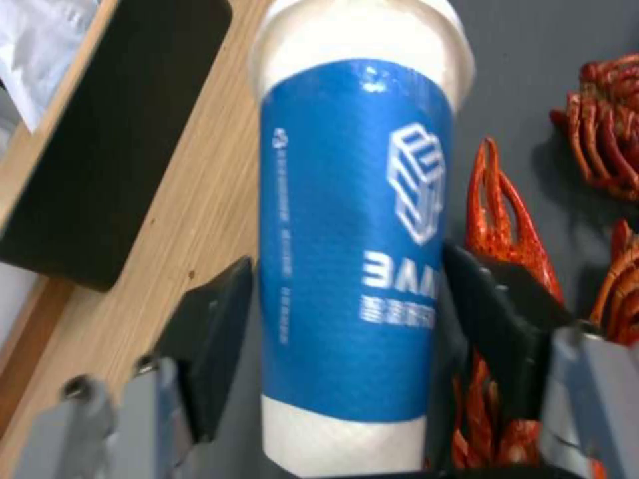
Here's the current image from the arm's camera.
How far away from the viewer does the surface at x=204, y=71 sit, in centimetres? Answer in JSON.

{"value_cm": 28.8}

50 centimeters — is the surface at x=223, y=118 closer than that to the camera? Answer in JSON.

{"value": true}

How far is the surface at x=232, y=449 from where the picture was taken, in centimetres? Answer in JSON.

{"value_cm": 18.9}

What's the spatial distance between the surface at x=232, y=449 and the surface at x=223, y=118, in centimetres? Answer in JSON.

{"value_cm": 19.4}

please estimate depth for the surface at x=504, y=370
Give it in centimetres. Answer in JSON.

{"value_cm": 9.3}

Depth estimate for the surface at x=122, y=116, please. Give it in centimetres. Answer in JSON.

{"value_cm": 23.7}

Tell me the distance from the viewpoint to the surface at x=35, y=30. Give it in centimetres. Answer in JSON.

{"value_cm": 22.6}

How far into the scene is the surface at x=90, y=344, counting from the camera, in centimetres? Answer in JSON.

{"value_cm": 27.8}

